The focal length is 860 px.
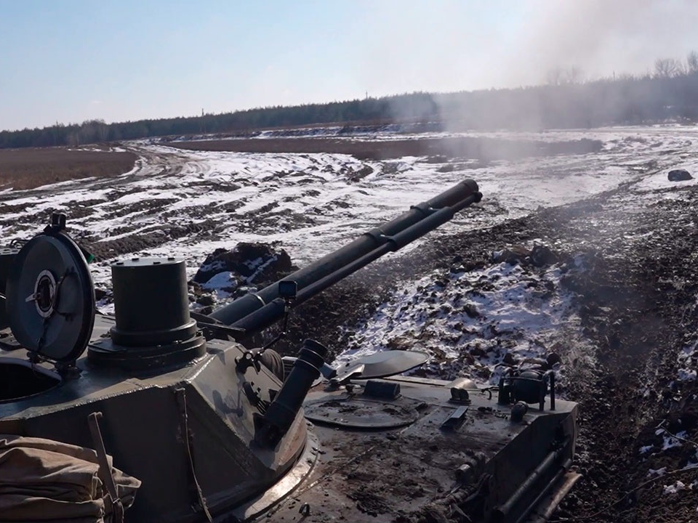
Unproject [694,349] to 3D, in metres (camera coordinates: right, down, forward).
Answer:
(3.99, 1.01, 10.05)

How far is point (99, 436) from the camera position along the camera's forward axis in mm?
3568

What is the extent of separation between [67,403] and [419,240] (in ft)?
41.1

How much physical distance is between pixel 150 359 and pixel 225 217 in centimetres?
1680

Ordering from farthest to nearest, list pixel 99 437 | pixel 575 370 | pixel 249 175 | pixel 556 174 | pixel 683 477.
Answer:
pixel 249 175 → pixel 556 174 → pixel 575 370 → pixel 683 477 → pixel 99 437

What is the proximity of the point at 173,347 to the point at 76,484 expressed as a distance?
47.9 inches

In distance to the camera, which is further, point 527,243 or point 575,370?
point 527,243

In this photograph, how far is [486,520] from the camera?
190 inches

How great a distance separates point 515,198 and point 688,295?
9.69 m

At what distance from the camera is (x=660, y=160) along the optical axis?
2585cm

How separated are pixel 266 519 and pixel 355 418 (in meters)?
1.49

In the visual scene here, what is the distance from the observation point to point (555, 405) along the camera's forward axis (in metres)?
6.20

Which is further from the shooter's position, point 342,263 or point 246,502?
point 342,263

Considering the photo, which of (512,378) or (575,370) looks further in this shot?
(575,370)

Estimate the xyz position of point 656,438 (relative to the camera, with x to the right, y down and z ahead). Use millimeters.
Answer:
(2976, 1712, 8391)

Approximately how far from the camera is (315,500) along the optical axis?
4.27 meters

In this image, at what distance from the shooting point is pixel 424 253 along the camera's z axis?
589 inches

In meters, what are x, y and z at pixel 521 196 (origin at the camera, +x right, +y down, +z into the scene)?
(4.22, -1.59, 21.13)

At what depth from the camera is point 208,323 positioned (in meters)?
5.17

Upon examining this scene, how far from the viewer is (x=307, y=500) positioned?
4.28 m

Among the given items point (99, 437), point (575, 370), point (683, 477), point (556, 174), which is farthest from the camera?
point (556, 174)

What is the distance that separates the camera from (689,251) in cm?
1299

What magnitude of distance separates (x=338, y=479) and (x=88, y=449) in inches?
62.2
